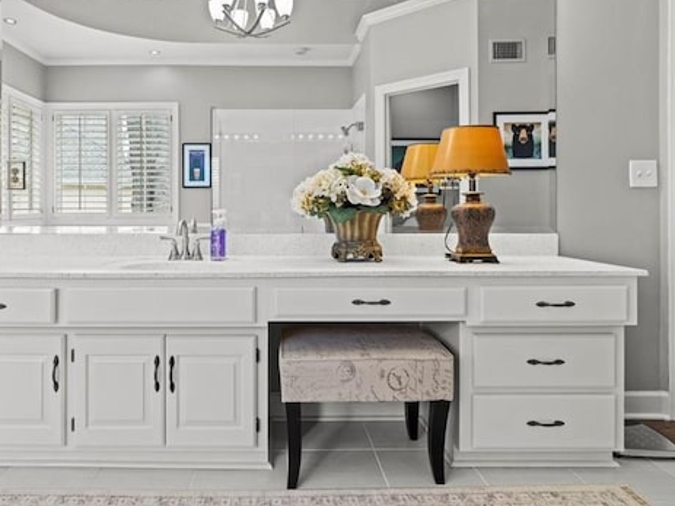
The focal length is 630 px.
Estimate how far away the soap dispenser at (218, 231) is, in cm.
277.1
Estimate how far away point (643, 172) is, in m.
2.85
